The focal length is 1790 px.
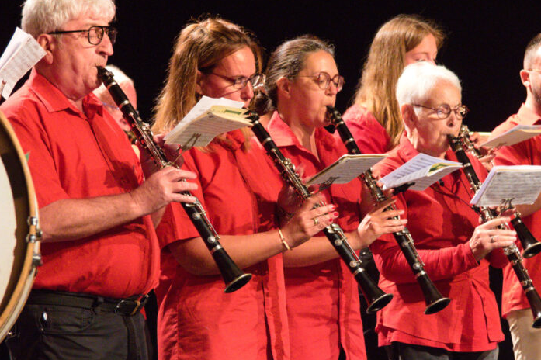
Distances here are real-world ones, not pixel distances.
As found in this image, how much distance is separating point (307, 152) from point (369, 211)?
364 mm

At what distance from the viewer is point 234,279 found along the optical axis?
15.7 ft

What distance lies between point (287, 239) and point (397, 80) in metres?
2.26

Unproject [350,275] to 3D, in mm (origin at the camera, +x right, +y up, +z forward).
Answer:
(273, -328, 6103)

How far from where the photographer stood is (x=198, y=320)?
16.9ft

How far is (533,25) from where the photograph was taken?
10.3 meters

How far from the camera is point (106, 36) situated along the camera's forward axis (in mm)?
5051

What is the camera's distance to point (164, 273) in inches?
212

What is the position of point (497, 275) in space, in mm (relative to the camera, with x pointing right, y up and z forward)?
(1281, -540, 10048)

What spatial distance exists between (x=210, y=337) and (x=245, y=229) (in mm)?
507

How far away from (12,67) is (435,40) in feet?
11.9

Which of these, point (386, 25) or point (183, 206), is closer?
point (183, 206)

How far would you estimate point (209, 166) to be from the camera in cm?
542

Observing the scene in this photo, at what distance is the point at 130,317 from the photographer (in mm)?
4743

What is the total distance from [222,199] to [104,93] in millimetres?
2269

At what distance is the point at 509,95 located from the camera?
33.7 feet

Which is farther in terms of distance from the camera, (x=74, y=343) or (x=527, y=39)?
(x=527, y=39)

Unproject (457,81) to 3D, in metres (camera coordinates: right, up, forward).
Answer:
(0.71, 0.37, 6.77)

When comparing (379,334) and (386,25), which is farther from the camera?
(386,25)

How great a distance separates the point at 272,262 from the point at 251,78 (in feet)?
2.33

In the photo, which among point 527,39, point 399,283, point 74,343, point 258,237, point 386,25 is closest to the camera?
point 74,343

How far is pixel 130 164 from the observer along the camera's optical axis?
502 centimetres

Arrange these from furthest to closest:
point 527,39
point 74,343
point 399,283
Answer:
point 527,39, point 399,283, point 74,343
